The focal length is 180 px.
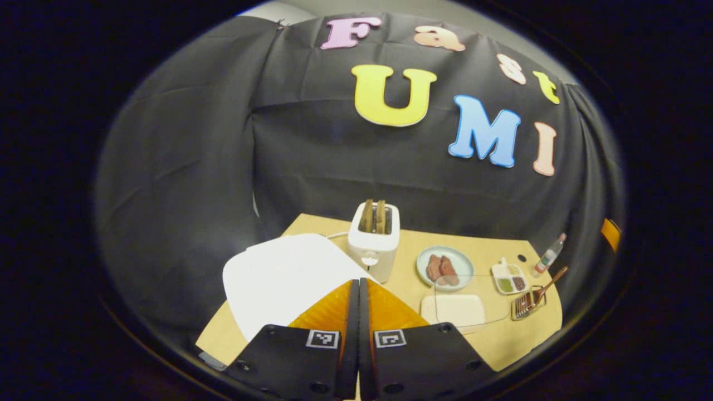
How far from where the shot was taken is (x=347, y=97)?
61.7 cm

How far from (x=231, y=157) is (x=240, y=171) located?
3.94 inches

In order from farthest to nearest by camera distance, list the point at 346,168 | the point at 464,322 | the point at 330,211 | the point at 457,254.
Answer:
the point at 330,211
the point at 346,168
the point at 457,254
the point at 464,322

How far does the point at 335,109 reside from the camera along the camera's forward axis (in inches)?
25.55

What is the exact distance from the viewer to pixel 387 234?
48.4 centimetres

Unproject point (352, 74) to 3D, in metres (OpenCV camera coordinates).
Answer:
(-0.019, -0.619, 0.565)

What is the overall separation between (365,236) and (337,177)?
0.409 meters

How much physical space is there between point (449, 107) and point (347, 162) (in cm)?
52.4

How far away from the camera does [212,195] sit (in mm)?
618

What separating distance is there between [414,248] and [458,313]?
14.09 inches

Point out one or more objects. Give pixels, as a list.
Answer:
- closed white rice cooker (283, 275)
- pale wooden table (501, 339)

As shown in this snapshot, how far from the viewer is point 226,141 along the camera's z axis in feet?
2.000

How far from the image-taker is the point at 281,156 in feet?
2.561

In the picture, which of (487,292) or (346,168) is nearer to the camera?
(487,292)

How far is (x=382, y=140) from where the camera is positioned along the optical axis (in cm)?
67.5

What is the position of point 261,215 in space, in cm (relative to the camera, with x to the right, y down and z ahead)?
(-58.2, 8.3, 96.6)

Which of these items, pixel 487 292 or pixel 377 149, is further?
pixel 377 149

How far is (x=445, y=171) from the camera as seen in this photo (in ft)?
2.229
